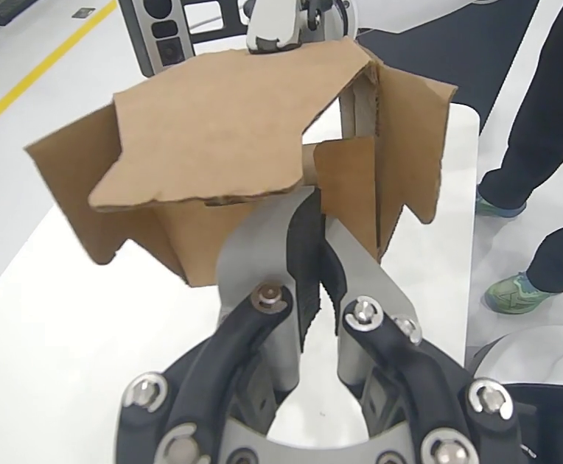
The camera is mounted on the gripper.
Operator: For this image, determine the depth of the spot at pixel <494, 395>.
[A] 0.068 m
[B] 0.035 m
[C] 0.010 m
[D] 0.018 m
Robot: A
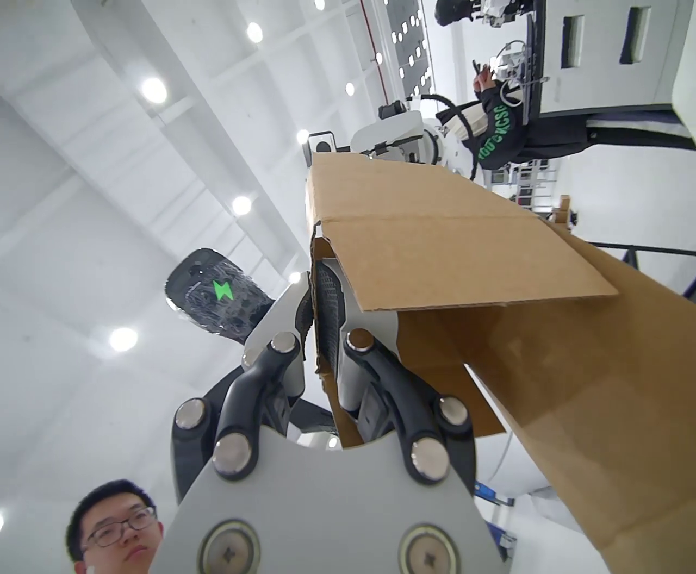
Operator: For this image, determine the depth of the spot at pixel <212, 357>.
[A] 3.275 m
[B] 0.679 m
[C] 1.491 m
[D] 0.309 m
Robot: A
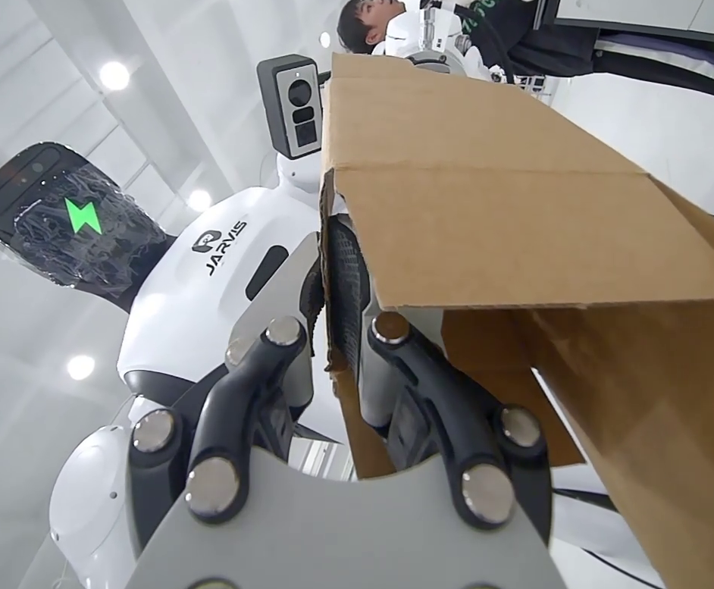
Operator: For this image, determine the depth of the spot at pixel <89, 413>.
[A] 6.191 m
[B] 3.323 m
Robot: B
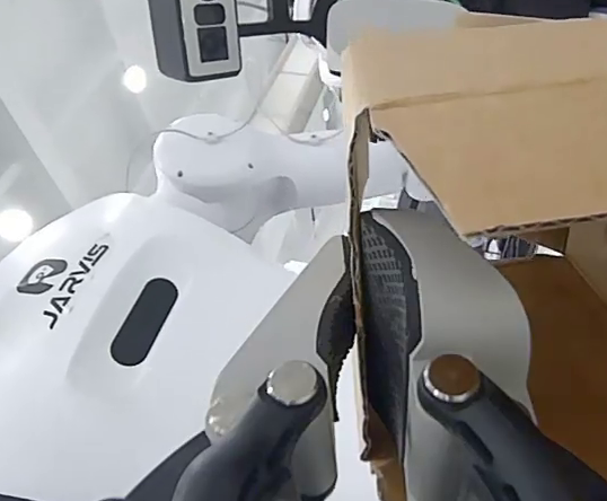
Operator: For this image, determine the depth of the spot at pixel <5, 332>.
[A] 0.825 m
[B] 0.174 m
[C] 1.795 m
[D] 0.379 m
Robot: D
